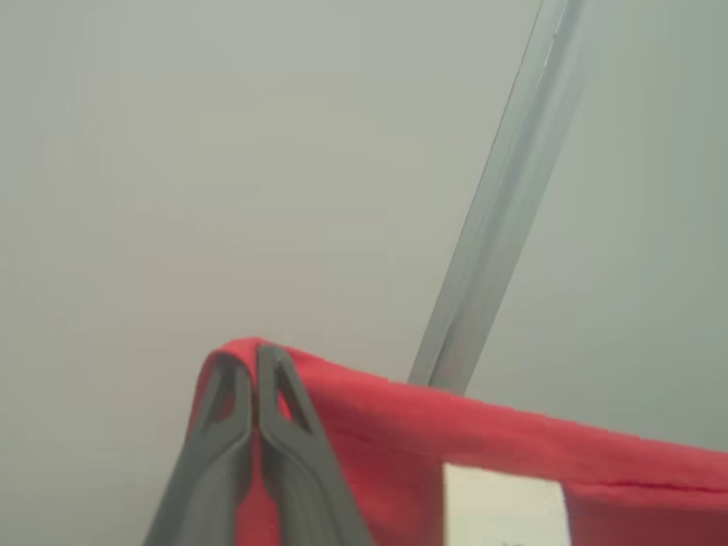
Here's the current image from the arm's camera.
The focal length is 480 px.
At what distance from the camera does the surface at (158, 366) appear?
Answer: 0.352 meters
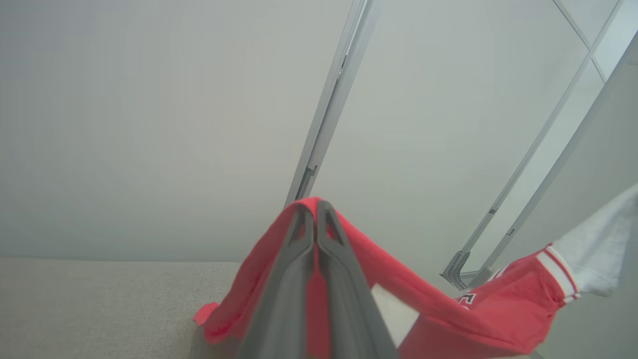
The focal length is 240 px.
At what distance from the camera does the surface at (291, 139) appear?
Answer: 0.630 meters
